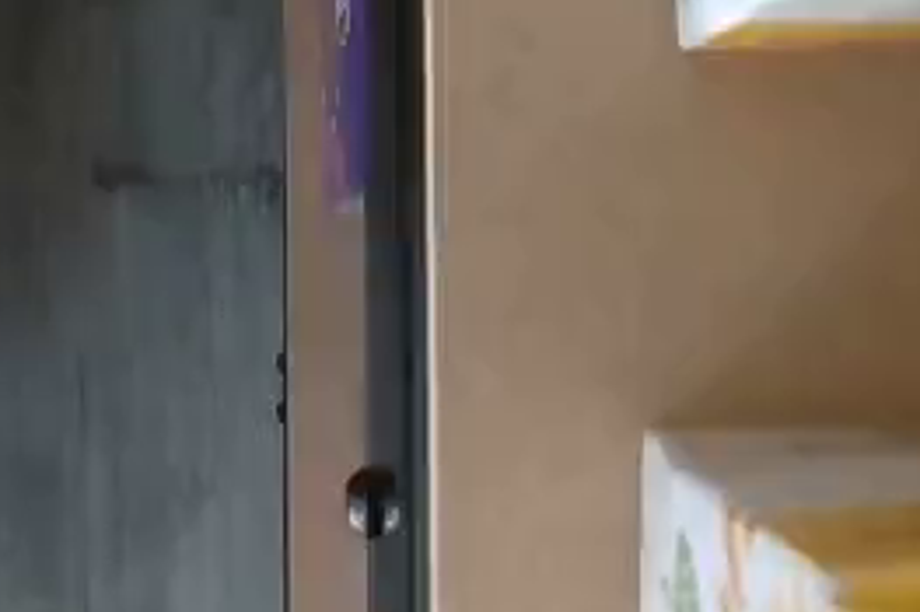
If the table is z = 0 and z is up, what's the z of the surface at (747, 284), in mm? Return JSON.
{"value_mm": 0}
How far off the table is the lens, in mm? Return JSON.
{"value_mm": 244}
